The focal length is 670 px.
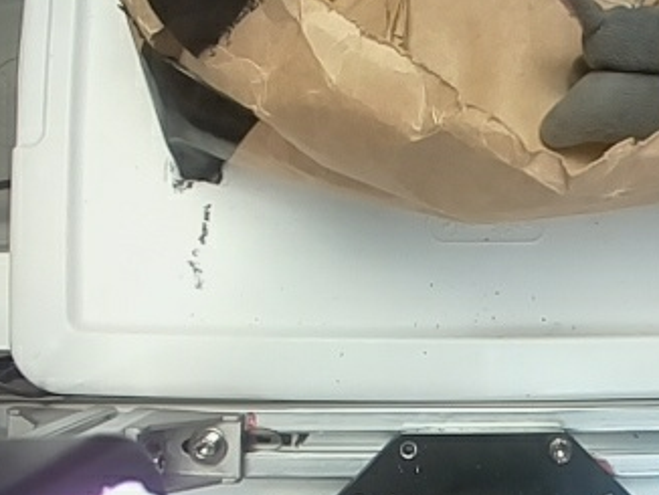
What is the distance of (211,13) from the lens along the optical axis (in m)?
0.180

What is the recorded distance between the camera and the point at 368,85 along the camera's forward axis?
163 millimetres

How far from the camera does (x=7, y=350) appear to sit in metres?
0.303

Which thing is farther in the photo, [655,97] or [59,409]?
[59,409]

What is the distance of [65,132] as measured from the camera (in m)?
0.295

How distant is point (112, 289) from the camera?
0.953 feet

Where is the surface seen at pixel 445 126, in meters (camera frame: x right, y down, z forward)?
(0.028, -0.030, 0.163)

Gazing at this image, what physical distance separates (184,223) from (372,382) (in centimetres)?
10.4

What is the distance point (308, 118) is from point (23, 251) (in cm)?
17.6

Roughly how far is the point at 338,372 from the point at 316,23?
0.522ft

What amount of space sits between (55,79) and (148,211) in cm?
7.2

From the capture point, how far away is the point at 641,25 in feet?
0.743

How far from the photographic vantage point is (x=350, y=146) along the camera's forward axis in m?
0.178

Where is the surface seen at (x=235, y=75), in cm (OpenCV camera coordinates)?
(-2.6, -4.6, 18.2)

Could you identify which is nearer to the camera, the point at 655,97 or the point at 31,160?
the point at 655,97

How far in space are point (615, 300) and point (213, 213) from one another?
0.175 meters

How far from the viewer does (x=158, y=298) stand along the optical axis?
0.289 m

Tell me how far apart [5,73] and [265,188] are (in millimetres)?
197

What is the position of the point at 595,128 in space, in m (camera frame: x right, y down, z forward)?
(0.102, -0.046, 0.247)

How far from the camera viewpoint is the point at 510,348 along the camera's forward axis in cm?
27.6
